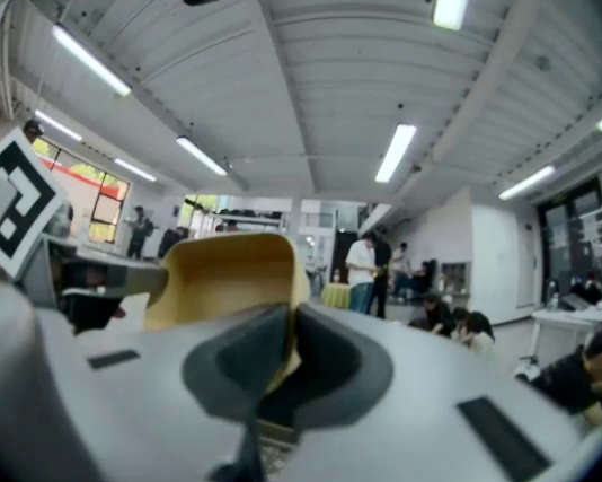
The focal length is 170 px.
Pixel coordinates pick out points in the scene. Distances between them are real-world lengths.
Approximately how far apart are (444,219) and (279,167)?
12.884 ft

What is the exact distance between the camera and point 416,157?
2.29 meters

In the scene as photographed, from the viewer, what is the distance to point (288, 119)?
1753mm

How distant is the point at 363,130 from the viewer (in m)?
1.96

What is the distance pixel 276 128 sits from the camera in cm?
210.7

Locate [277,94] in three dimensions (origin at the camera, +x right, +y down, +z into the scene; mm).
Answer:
(-254, -1686, 1515)

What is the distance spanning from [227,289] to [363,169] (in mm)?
3365

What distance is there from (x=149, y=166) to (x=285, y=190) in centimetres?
358.6

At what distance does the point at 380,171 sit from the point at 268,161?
6.643 feet

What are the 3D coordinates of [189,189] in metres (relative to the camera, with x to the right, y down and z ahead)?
(-3.265, -1.464, 4.221)

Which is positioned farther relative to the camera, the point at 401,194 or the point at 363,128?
the point at 401,194

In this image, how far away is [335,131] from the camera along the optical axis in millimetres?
2072

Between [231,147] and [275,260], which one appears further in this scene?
[231,147]

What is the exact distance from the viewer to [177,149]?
261.0 cm

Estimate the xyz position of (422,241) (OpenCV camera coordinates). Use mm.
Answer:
(3301, 69, 4101)

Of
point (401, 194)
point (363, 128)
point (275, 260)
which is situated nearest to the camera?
point (275, 260)

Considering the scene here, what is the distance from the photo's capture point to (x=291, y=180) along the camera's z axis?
11.960 ft

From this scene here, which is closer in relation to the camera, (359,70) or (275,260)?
(275,260)

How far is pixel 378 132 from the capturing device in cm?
194.9

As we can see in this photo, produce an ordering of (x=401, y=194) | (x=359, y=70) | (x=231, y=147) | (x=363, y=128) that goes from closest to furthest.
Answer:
(x=359, y=70), (x=363, y=128), (x=231, y=147), (x=401, y=194)

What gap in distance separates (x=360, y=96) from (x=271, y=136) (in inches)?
56.24

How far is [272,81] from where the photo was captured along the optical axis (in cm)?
134.6

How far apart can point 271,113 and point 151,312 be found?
2443 mm
